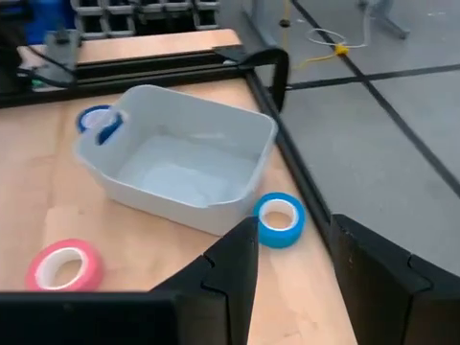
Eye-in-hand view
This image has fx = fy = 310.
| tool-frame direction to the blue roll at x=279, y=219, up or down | Down. |
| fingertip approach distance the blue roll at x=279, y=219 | 22.4 centimetres. |
